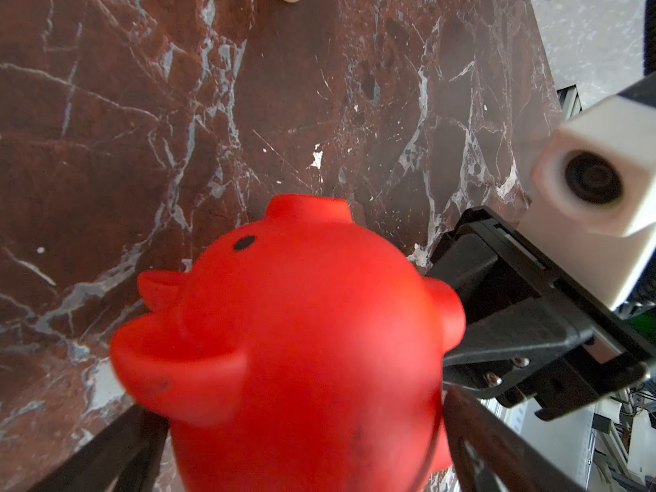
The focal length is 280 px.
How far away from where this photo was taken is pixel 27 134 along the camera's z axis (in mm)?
96

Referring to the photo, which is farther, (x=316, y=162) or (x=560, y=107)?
(x=560, y=107)

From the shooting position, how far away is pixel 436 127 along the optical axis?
0.264 metres

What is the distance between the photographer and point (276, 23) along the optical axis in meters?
0.160

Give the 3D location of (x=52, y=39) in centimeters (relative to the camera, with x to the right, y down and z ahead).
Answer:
(-10.9, -7.7, 9.9)

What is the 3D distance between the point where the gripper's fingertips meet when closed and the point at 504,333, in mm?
91

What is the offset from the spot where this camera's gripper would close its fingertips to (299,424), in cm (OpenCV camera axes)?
(0.1, -0.9, -2.7)

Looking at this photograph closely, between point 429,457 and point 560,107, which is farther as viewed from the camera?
point 560,107

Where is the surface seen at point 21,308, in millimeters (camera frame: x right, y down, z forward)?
(-118, 23, 96)

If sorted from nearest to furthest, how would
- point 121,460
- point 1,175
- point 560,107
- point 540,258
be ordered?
point 121,460
point 1,175
point 540,258
point 560,107

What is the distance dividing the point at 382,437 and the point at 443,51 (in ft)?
1.007

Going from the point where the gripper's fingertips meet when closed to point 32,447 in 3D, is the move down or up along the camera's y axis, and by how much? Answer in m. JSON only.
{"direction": "down", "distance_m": 0.025}

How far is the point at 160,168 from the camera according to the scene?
12.5 centimetres

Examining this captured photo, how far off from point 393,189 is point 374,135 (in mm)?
43

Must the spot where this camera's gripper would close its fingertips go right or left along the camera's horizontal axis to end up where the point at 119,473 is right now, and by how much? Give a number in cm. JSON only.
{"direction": "left", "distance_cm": 4.6}

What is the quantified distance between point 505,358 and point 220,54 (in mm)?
193

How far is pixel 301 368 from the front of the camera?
67 mm

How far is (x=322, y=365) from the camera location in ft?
0.222

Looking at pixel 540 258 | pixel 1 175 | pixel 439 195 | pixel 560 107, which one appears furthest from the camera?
pixel 560 107

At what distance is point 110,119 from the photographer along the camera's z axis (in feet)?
0.367

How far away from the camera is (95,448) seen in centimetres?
6.3

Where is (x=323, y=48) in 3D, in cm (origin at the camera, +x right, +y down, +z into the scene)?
(-0.4, -12.2, 18.2)

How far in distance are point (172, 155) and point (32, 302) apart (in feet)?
0.261

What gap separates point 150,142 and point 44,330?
0.086 m

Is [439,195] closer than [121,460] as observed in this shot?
No

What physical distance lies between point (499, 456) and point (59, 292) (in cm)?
15.7

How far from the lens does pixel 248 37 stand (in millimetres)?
150
